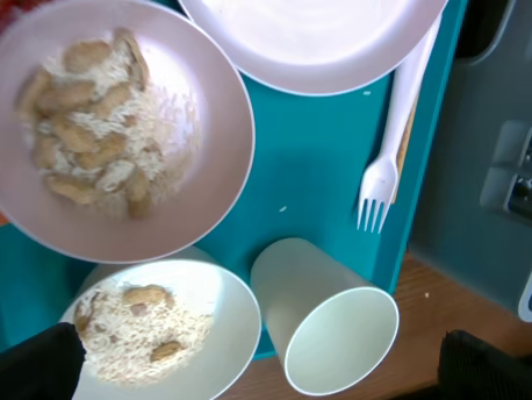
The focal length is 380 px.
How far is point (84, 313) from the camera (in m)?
0.229
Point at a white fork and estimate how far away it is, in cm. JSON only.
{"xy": [380, 180], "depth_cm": 28.0}
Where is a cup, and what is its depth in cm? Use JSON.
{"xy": [331, 315], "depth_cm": 26.6}
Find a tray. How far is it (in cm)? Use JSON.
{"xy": [13, 280], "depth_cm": 21.8}
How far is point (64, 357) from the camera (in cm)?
8.8
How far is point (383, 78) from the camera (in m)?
0.257
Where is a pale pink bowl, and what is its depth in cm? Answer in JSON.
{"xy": [95, 238], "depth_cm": 18.4}
